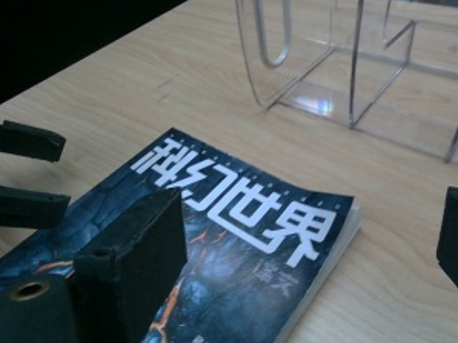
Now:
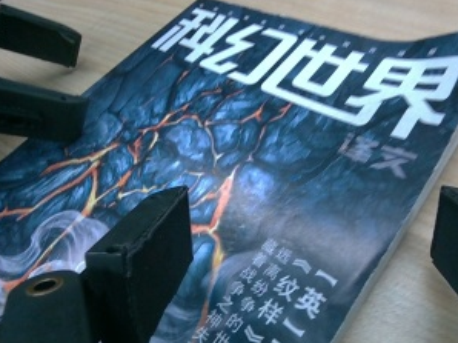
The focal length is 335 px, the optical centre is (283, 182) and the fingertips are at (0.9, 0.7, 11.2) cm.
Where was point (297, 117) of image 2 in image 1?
[229, 242]
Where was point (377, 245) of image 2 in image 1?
out of view
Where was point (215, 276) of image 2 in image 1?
out of view
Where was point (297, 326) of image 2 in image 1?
out of view
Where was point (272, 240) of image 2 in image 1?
[200, 337]
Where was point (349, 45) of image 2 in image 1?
[272, 186]
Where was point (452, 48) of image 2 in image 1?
[330, 205]
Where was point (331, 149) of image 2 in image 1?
[247, 270]
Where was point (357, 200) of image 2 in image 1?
[257, 311]
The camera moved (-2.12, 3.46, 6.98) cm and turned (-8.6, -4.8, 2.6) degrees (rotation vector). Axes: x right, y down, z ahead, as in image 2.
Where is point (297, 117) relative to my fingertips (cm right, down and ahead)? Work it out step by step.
In image 1: (229, 242)
Lens distortion: small
With the camera's turn undone = (229, 242) rotated by (8.6, 4.8, -2.6) degrees = (260, 192)
Shift in y = 192 - 117 = 75 px
Pixels from centre = 192 - 182 = 10 px
Depth = (focal length · move down - pixels from centre · move ahead) / shift = (335 · 3.46 - 10 · 6.98) / 75 = (1159.1 - 69.8) / 75 = 1089.3 / 75 = 14.5 cm
Right of the camera = (x - centre x) · depth / focal length = (297 - 283) · 14.5 / 335 = 0.6 cm
Down from the camera = (y - centre y) · depth / focal length = (117 - 182) · 14.5 / 335 = -2.8 cm
From the fingertips = (right, down, depth) - fingertips = (0.6, -2.8, 14.5) - (0.9, 0.7, 11.2) = (-0.3, -3.5, 3.3) cm
Would closing now pinch that exact spot? no
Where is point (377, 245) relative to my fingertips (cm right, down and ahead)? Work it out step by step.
In image 1: out of view, so can't triangulate
Depth by eye ≈ 10.5 cm
Right of the camera = (x - centre x) · depth / focal length = (377 - 283) · 10.5 / 335 = 2.9 cm
Down from the camera = (y - centre y) · depth / focal length = (245 - 182) · 10.5 / 335 = 2.0 cm
From the fingertips = (right, down, depth) - fingertips = (2.9, 2.0, 10.5) - (0.9, 0.7, 11.2) = (2.0, 1.3, -0.7) cm
Would closing now pinch that exact spot? maybe
